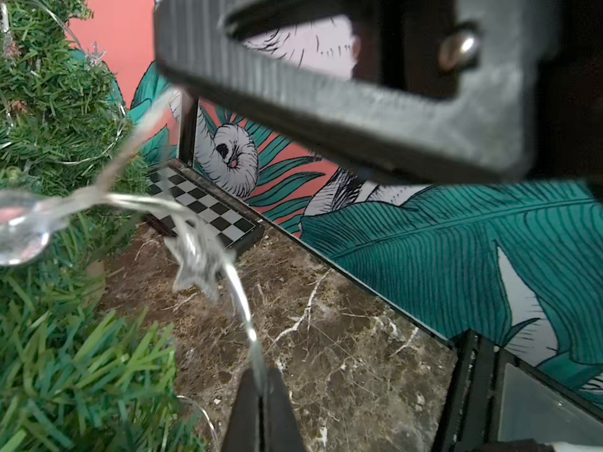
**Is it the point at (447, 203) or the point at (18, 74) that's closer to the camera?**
point at (18, 74)

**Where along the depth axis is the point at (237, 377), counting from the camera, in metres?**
0.432

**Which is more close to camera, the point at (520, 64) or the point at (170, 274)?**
point at (520, 64)

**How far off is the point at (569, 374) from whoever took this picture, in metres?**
0.573

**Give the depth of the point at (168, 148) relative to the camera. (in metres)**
0.796

